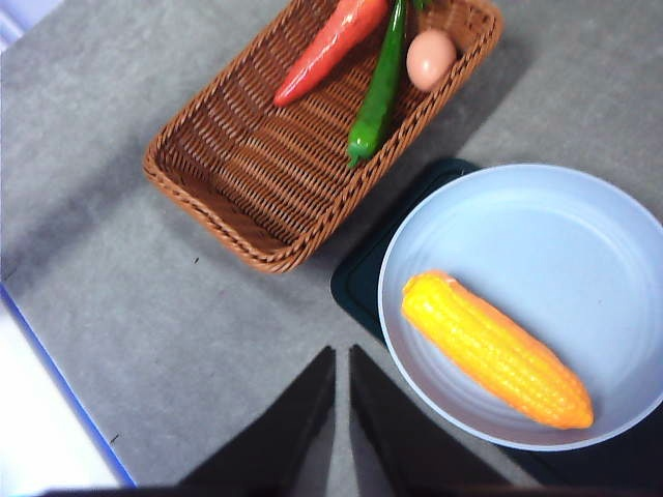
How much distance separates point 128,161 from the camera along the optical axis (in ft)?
1.651

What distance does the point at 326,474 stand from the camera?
0.104 m

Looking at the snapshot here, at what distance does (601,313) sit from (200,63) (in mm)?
477

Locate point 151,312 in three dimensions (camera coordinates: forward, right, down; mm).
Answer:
(418, -168, 58)

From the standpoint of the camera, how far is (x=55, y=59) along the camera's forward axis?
614 millimetres

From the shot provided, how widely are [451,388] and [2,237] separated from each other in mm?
486

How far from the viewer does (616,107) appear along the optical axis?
15.28 inches

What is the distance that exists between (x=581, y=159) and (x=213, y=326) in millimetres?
331

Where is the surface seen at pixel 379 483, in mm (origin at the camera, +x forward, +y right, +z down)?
(79, 7, 40)

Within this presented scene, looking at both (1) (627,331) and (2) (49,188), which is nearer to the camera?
(1) (627,331)

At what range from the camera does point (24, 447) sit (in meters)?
0.391

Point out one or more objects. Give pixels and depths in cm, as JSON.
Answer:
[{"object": "thin blue strip", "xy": [64, 386], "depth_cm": 40.7}]

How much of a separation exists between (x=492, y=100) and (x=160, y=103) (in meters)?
0.357

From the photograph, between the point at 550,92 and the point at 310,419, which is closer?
the point at 310,419

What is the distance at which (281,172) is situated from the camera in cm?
43.1

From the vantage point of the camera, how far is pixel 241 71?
433 millimetres

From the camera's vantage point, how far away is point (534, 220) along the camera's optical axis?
35.7 centimetres

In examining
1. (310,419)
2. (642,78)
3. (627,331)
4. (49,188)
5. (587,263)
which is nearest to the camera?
(310,419)
